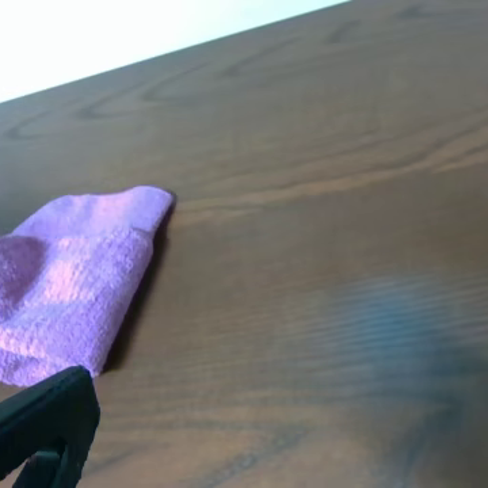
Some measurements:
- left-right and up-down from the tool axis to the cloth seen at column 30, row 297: Left 20.3 cm and down 10.1 cm.
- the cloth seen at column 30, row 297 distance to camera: 32.4 cm.
